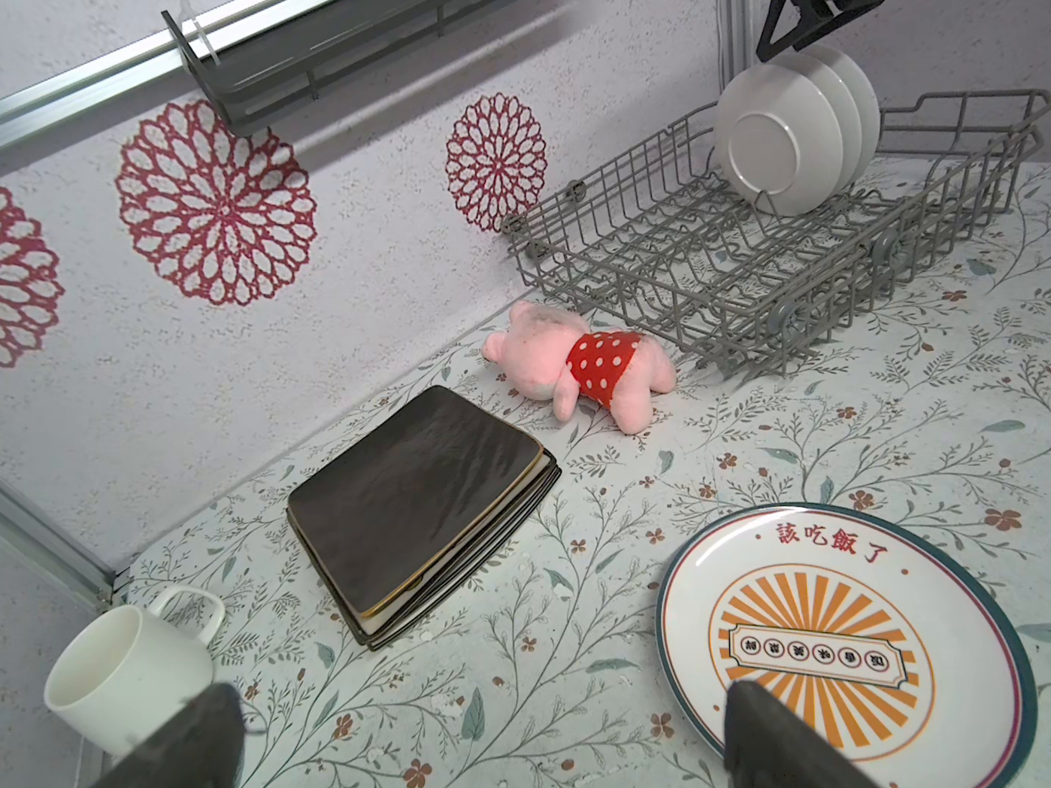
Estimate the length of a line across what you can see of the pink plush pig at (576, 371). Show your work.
Real size: about 9.4 cm
Opposite edges: (562, 420), (590, 328)
Apparent size = sqrt((590 - 562)^2 + (420 - 328)^2) = 96 px
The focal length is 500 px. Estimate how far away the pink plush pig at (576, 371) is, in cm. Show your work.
Distance from the camera = focal length * real size / apparent size = 500 * 9.4 / 96 = 49.0 cm
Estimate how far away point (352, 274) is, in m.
0.695
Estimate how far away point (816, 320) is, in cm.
49.9
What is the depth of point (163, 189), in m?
0.559
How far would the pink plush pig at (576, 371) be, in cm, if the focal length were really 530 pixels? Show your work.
Distance from the camera = focal length * real size / apparent size = 530 * 9.4 / 96 = 51.9 cm
